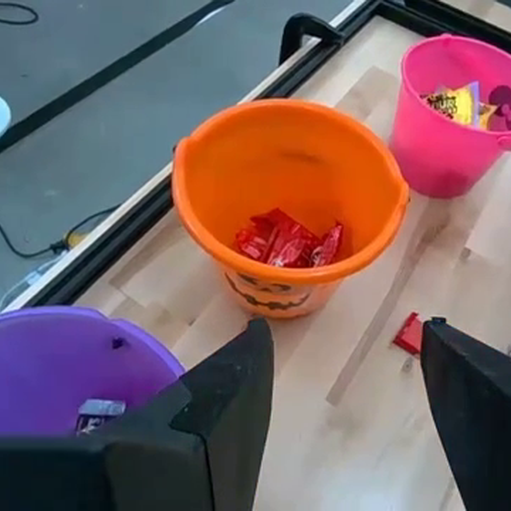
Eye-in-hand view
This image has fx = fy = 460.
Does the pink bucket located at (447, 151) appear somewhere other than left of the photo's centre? yes
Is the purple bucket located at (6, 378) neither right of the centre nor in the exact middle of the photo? yes
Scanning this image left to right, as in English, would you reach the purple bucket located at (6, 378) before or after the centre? before
